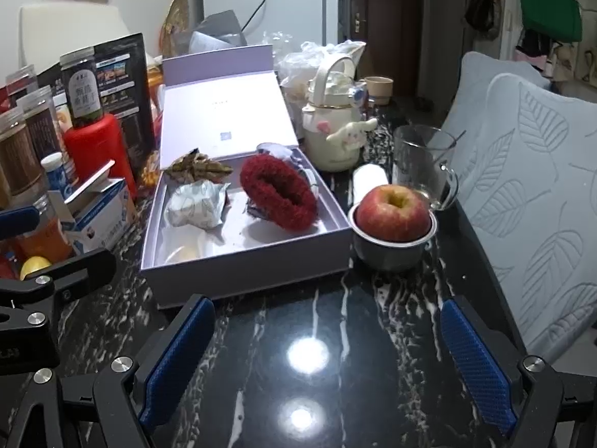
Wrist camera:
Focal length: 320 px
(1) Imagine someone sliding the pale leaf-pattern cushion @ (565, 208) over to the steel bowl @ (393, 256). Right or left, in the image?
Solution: left
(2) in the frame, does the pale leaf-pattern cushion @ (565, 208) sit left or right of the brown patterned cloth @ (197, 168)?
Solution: right
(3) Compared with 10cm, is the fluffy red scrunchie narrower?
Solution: yes
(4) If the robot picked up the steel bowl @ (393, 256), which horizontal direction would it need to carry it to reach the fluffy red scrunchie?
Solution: left
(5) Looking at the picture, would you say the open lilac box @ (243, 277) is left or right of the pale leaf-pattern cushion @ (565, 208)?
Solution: left
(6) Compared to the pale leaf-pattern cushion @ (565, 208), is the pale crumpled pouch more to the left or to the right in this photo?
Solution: left
